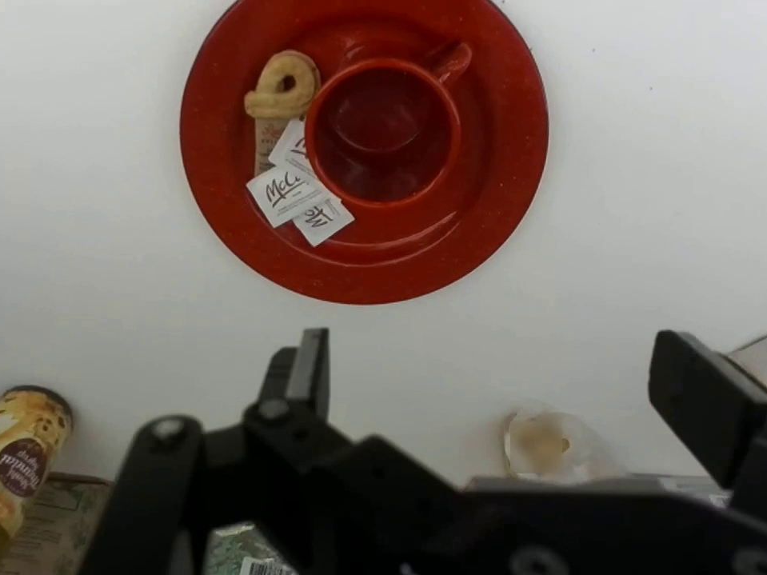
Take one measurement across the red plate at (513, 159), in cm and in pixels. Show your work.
Physical size: about 26.3 cm
Edges: (181, 152), (546, 152)
Apparent size = 546 - 181 = 365 px
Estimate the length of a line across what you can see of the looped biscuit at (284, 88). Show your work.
Physical size: about 4.9 cm
Edges: (266, 117), (306, 56)
Apparent size = sqrt((306 - 266)^2 + (117 - 56)^2) = 73 px
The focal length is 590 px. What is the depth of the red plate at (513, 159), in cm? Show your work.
Distance from the camera = focal length * physical size / apparent size = 590 * 26.3 / 365 = 42.5 cm
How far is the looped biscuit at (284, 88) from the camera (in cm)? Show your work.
Distance from the camera = focal length * physical size / apparent size = 590 * 4.9 / 73 = 39.6 cm
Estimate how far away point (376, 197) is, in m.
0.373
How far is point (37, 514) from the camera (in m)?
0.656
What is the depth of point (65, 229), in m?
0.481
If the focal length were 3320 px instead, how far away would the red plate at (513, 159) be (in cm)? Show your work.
Distance from the camera = focal length * physical size / apparent size = 3320 * 26.3 / 365 = 239.2 cm
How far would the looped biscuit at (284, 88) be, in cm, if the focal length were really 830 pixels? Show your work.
Distance from the camera = focal length * physical size / apparent size = 830 * 4.9 / 73 = 55.7 cm
